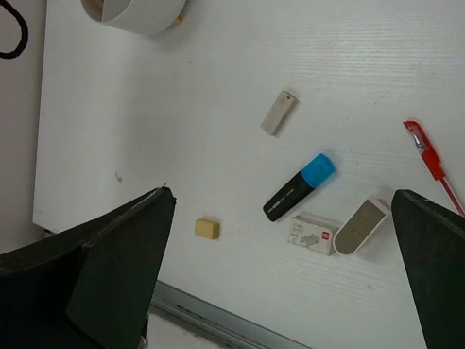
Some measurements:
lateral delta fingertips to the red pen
right by 14.1 cm
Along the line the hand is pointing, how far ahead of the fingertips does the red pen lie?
around 14.9 cm
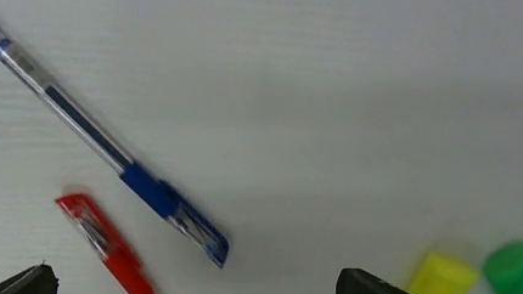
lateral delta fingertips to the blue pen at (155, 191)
left by 1.7 cm
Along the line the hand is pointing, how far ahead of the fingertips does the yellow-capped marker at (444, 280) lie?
around 4.1 cm
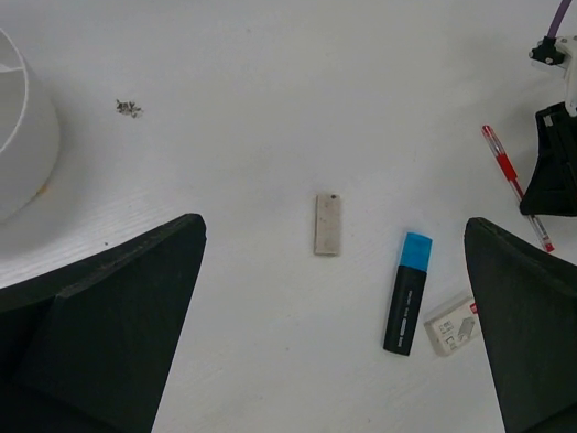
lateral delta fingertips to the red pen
right by 17.1 cm
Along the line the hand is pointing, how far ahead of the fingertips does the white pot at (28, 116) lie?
around 11.1 cm
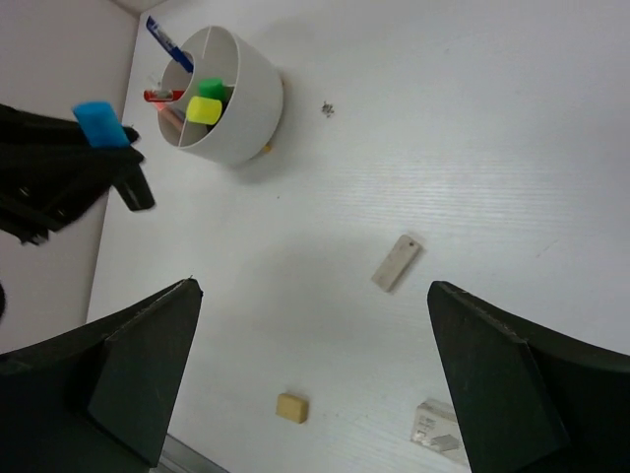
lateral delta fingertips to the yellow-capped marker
left by 10.9 cm
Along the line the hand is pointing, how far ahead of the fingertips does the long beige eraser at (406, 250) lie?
around 14.1 cm
